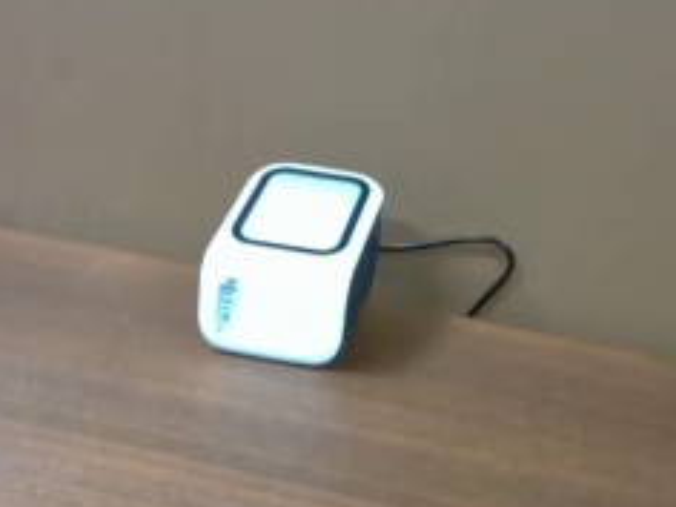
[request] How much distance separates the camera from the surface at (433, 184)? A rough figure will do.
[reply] 65 centimeters, roughly.
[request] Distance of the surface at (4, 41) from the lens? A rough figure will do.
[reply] I'd say 72 centimeters.
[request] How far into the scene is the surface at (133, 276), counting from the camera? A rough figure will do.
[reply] I'd say 68 centimeters.
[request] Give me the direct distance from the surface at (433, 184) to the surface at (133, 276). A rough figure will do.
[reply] 22 centimeters
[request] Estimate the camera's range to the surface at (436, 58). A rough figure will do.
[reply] Estimated at 62 centimeters.
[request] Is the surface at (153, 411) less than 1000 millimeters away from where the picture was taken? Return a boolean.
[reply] True
